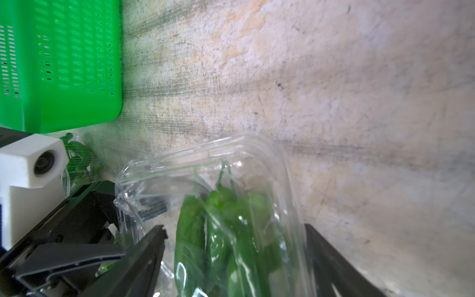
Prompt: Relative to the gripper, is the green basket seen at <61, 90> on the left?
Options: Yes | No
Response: Yes

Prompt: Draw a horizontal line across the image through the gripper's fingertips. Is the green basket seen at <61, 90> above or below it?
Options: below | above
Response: above

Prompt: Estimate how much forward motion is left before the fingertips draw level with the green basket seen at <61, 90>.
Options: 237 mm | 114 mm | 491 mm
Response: 114 mm

